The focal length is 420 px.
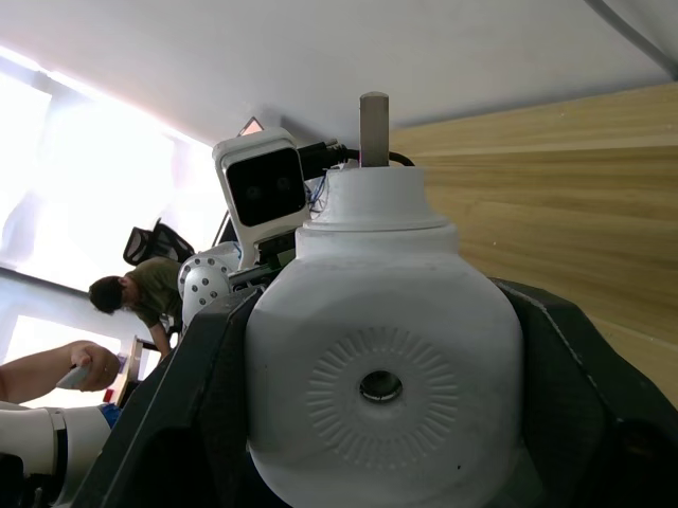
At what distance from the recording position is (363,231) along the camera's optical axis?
8.1 cm

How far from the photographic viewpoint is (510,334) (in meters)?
0.078

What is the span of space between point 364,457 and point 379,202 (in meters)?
0.051

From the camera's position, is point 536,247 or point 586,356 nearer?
point 586,356

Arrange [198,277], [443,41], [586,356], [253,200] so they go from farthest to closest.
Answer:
1. [443,41]
2. [198,277]
3. [253,200]
4. [586,356]

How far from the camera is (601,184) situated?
32.3 cm

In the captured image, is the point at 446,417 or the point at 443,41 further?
the point at 443,41

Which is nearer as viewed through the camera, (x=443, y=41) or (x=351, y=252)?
(x=351, y=252)

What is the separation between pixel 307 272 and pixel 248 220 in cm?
15.3

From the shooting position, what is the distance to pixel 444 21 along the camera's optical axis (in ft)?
1.471

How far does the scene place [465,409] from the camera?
3.07 inches

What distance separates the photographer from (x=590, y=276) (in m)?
0.303

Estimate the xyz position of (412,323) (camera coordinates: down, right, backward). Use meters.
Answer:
(0.014, 0.014, -0.077)

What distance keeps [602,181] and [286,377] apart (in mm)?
338

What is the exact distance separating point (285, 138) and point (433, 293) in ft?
0.553

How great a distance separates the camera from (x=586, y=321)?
0.071 meters

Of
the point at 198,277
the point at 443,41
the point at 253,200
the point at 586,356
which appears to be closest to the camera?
the point at 586,356

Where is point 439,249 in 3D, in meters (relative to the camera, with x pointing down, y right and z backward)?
(0.000, 0.020, -0.082)

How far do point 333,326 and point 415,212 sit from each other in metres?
0.029

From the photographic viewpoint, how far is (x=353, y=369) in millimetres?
79

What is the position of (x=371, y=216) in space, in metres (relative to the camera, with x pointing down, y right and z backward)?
(-0.007, 0.006, -0.083)

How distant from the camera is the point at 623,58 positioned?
0.360 m
